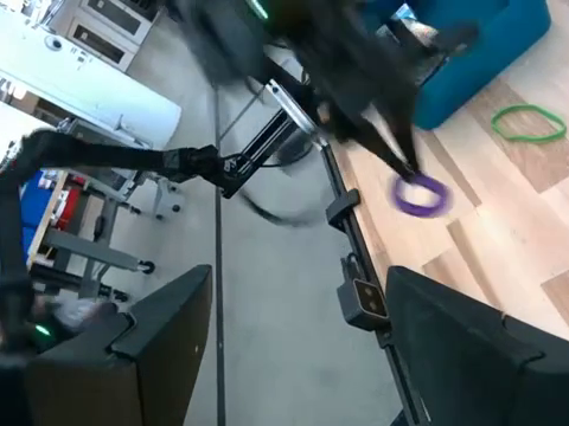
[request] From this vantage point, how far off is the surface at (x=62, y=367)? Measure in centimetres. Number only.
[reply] 4.1
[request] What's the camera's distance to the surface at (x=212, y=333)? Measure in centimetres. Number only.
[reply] 230.1
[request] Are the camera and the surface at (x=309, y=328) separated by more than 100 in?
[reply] No.
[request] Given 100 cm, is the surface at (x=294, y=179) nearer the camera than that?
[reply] No.
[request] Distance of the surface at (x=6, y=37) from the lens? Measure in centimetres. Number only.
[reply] 326.5
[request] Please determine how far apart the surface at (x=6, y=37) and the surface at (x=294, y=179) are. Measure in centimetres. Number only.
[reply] 303.7
